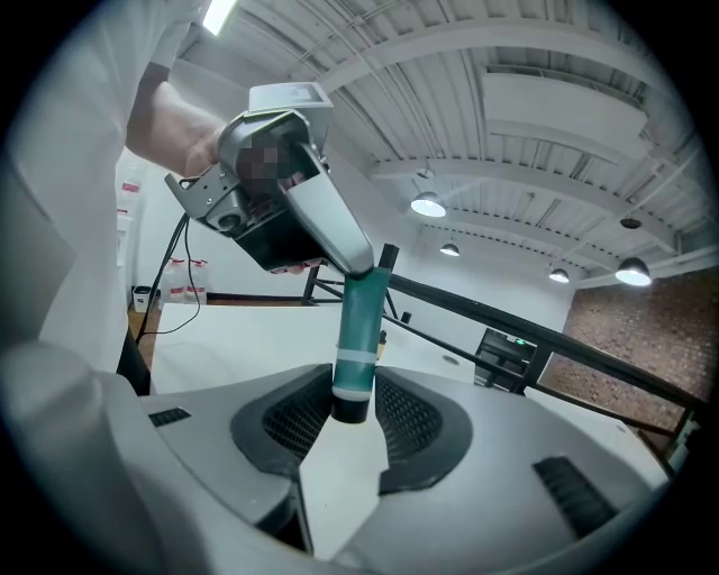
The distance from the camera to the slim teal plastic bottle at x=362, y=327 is 122 mm.
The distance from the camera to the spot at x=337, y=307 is 774 mm.
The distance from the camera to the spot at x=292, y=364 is 308 mm.
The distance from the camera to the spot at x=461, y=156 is 2018 mm.
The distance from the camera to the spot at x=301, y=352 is 357 mm.
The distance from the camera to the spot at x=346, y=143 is 2489 mm.
